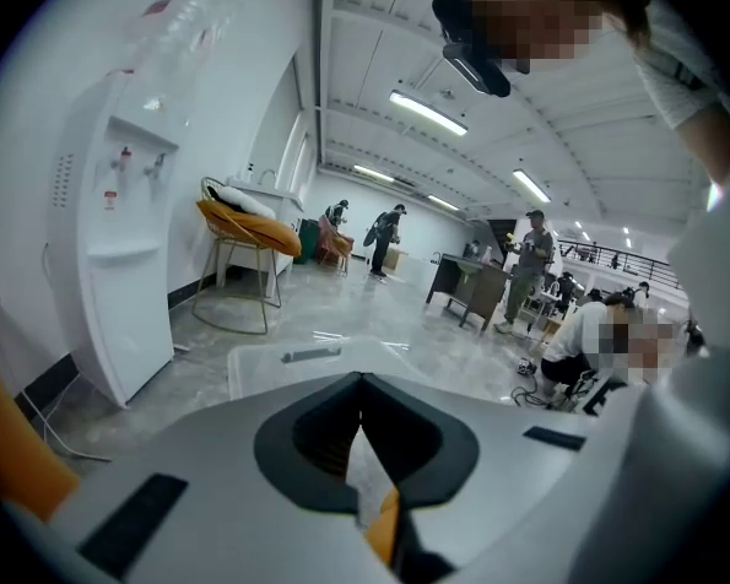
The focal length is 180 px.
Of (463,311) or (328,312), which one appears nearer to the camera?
(328,312)

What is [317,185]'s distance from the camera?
15.277 feet

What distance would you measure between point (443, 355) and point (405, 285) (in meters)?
2.401

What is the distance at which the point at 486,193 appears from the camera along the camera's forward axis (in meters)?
4.125

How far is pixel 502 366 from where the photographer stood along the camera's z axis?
1275mm

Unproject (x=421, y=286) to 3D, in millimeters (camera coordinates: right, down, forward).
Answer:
(1121, -107, 3616)

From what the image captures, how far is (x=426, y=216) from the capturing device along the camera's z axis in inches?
200.93

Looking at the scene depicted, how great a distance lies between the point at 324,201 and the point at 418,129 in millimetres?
3071

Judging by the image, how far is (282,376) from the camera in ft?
1.424

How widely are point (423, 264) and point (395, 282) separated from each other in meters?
0.700

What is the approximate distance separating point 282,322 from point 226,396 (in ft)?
1.970

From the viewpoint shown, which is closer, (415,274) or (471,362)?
(471,362)

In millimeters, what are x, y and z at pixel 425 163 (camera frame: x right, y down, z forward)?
(1480, -3095, 3857)

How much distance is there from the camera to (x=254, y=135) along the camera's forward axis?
107.1 cm

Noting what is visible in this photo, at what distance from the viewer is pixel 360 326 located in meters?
1.317

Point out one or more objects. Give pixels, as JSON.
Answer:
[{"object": "white water dispenser", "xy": [123, 217]}]

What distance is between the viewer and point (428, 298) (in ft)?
8.679

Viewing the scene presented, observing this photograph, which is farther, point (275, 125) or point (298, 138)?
point (298, 138)
